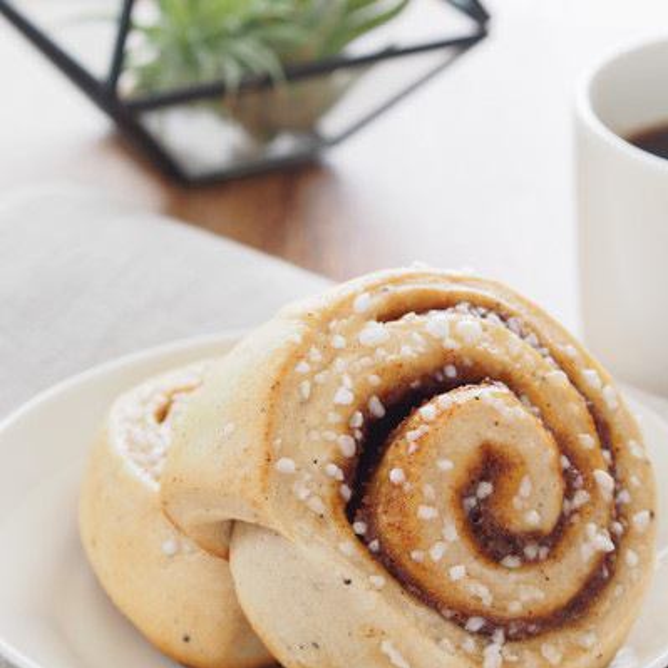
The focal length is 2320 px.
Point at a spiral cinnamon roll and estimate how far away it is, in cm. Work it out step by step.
Pixel: (422, 501)
Edges: (228, 357), (616, 645)
Size in the image = sqrt((616 - 228)^2 + (645 - 357)^2) = 483 px
Real size ≈ 9.3 cm
Depth = focal length * real size / size in the image = 2320 * 9.3 / 483 = 44.7 cm
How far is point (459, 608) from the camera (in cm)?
44.3
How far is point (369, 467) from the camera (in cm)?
44.9
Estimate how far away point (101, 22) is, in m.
0.65
